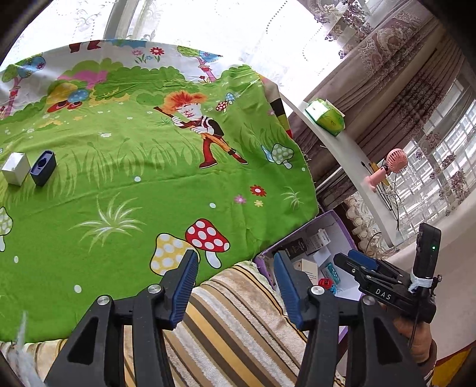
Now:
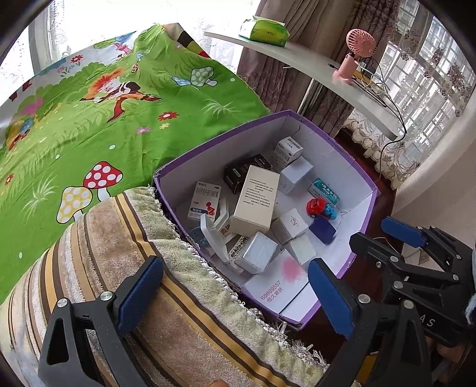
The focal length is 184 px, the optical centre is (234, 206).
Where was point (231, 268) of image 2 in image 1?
hidden
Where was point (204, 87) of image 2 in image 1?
[281, 166]
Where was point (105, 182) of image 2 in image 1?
[212, 245]
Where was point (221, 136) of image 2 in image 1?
[297, 231]
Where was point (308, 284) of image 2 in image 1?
hidden
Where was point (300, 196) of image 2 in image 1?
hidden
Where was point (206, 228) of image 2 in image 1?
hidden
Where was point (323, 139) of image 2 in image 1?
[346, 238]
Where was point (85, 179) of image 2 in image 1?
[187, 232]
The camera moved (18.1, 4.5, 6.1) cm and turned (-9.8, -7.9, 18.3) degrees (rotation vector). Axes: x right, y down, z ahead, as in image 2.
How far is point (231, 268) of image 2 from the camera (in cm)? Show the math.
Match in image 1: hidden, so can't triangulate
Depth by eye ≈ 25.2 cm
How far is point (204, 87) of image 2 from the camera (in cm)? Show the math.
Match in image 1: (281, 166)
Lens distortion: too large to triangulate
Depth by eye ≈ 31.8 cm
